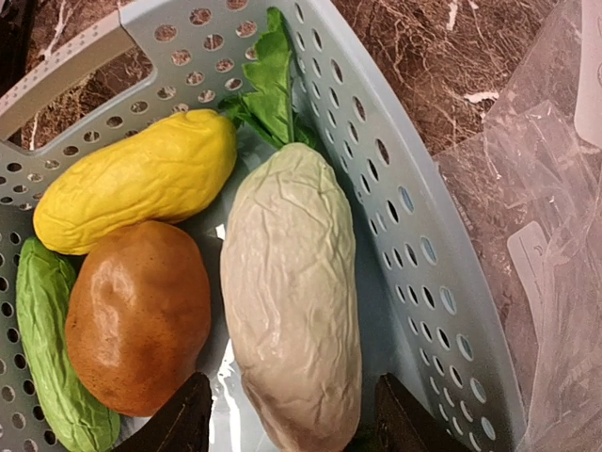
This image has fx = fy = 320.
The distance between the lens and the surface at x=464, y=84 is 16 cm.
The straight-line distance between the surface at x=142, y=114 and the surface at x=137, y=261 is 7 cm.
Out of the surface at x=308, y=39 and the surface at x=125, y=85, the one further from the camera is the surface at x=125, y=85.
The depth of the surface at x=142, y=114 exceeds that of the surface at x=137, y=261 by 3 cm.
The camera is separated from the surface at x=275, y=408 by 10 cm.
